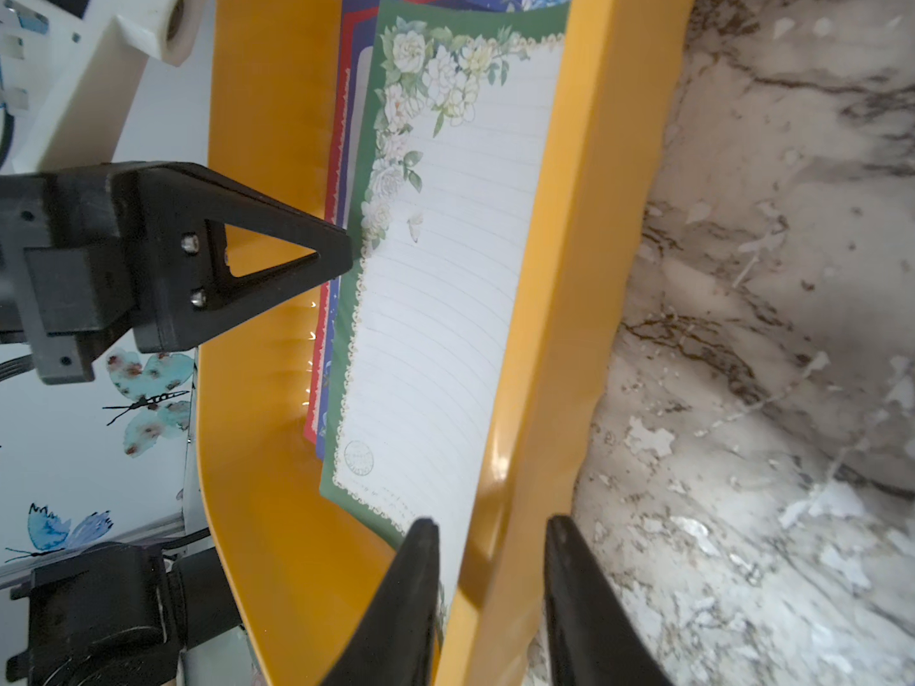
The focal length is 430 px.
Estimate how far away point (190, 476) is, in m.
0.604
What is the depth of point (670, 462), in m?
0.136
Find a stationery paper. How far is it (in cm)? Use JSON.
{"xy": [461, 69], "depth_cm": 16.3}
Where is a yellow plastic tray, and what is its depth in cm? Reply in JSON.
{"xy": [304, 560], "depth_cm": 24.0}
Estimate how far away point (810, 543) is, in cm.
11.1
